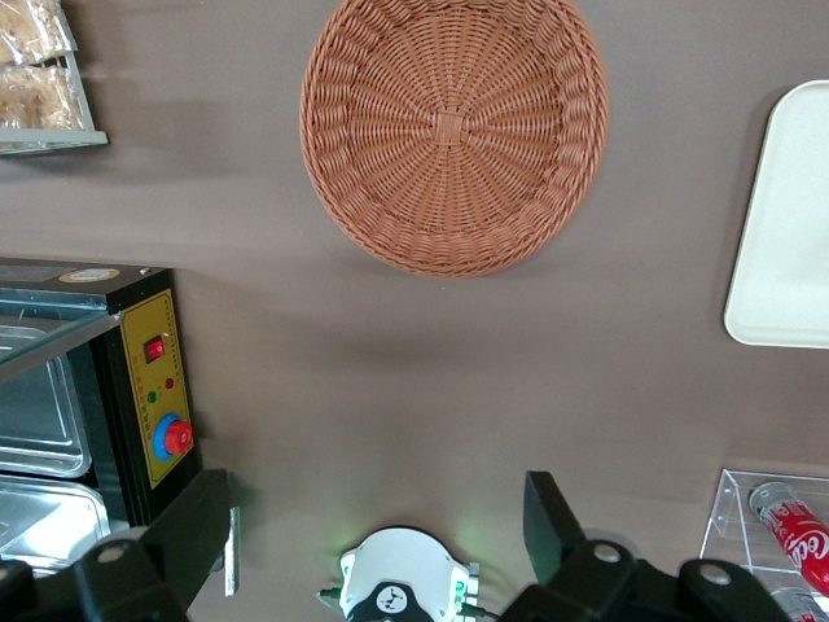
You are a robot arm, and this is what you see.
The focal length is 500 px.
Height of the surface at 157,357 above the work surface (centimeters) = 5
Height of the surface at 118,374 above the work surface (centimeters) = 11
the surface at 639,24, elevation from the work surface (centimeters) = 0
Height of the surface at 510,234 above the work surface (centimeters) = 3
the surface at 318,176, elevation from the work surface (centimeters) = 5
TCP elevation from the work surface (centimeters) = 43
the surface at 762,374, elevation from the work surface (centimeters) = 0
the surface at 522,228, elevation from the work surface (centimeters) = 3
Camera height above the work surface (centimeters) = 56
